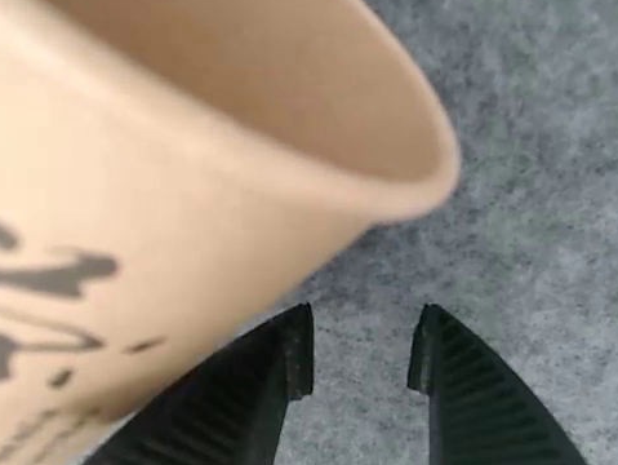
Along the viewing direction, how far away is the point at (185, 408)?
3.7 in.
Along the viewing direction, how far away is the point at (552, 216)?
4.5 in.
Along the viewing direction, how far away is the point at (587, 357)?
5.0 in.
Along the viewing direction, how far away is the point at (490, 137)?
4.3 in.
